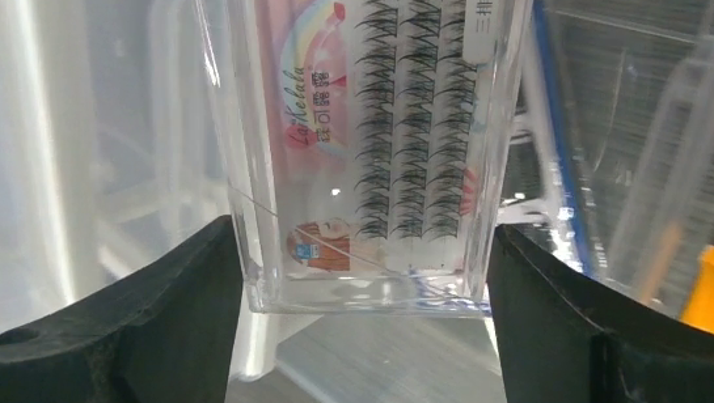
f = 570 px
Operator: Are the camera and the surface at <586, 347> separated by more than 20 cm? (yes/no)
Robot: no
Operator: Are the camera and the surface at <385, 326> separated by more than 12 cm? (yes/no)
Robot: yes
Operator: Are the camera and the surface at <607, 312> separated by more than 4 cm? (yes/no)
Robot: yes
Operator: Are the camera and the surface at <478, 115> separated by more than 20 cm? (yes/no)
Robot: no
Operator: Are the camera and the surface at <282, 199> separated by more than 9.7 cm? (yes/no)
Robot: yes
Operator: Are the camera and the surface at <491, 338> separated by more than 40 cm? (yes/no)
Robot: no
